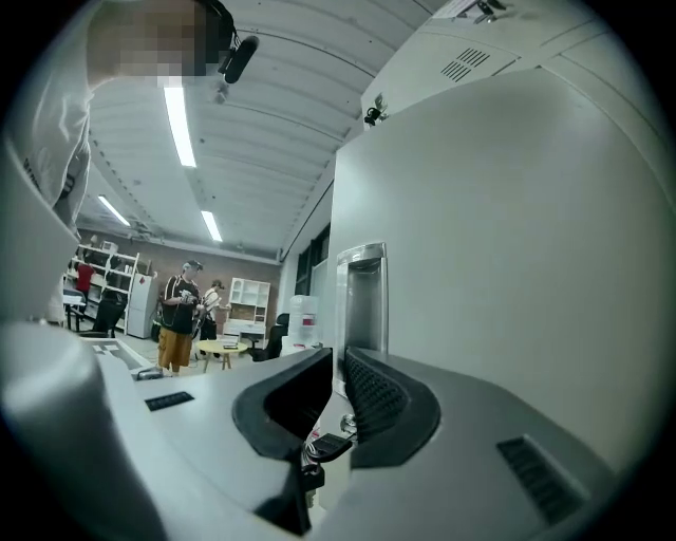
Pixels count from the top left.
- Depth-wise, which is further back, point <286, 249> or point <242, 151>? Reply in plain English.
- I think point <286, 249>.
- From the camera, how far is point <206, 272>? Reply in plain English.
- It's 11.6ft away.
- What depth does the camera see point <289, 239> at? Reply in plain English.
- Depth: 11.8ft.
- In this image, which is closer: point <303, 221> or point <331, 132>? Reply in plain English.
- Going with point <331, 132>.
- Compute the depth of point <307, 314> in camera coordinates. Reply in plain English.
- Depth: 4.6ft.
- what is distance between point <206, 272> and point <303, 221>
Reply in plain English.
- It's about 10.3ft.
